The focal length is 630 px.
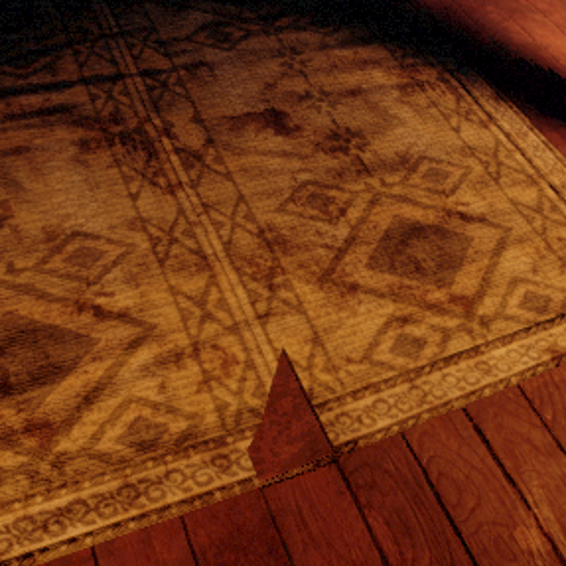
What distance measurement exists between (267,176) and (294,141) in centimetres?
28

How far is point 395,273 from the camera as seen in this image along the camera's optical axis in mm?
2442

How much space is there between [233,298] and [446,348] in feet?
2.59

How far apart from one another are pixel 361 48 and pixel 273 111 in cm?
76

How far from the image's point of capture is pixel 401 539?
71.0 inches

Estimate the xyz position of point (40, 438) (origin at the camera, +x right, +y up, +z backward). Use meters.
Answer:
(-0.72, -0.47, -1.91)

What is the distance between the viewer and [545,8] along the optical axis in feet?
13.1

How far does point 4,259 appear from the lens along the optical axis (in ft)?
7.68

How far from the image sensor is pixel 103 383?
80.4 inches

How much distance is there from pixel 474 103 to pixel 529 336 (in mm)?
1429

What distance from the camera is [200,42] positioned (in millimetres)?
3329

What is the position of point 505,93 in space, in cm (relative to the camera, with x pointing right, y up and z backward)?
(118, 99, -335)

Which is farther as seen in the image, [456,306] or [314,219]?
[314,219]

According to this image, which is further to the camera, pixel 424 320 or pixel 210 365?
pixel 424 320

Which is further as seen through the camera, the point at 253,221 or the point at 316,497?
the point at 253,221

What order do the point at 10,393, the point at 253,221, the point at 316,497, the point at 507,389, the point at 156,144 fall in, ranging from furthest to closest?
the point at 156,144, the point at 253,221, the point at 507,389, the point at 10,393, the point at 316,497

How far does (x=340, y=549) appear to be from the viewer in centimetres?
177

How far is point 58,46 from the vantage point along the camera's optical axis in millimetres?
3200

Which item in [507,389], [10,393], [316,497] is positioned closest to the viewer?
[316,497]

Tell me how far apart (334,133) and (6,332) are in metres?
1.65

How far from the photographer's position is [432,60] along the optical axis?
3.42 m

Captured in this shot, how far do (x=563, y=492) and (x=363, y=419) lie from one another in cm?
68

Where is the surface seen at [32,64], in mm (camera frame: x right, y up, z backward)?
(-1152, 1003, -3091)
